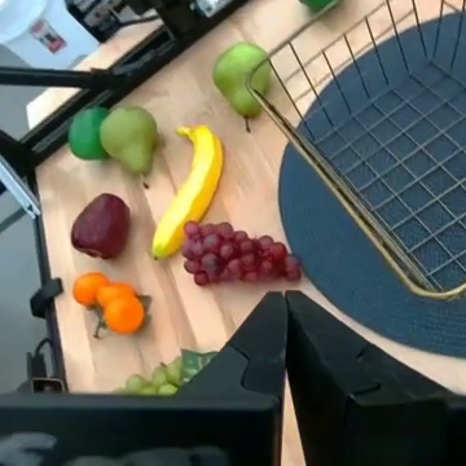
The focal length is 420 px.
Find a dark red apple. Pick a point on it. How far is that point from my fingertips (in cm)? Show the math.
Where the fingertips would meet: at (281, 307), depth ≈ 10.9 cm
Dark red apple: at (100, 233), depth ≈ 52.0 cm
Ahead = object depth − fingertip depth = 52.0 − 10.9 = 41.1 cm
Right of the fingertips ≈ -18.6 cm
Down from the fingertips ≈ -2.1 cm
Total distance = √(ahead² + right² + down²) = √(41.1² + (-18.6)² + (-2.1)²) = 45.2 cm
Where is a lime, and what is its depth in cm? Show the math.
Location: (86, 127)
Edges: (88, 109), (88, 159)
Size in the image = 159 − 109 = 50 px
Actual size ≈ 7.3 cm
Depth = focal length × actual size ÷ size in the image = 420 × 7.3 ÷ 50 = 61.3 cm
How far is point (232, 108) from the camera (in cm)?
57.5
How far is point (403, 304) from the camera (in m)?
0.375
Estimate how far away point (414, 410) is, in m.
0.041
